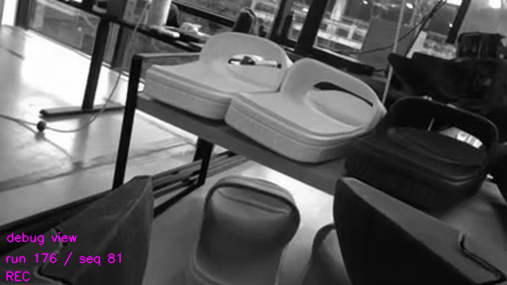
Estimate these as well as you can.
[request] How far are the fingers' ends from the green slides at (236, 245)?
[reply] 31.5 centimetres
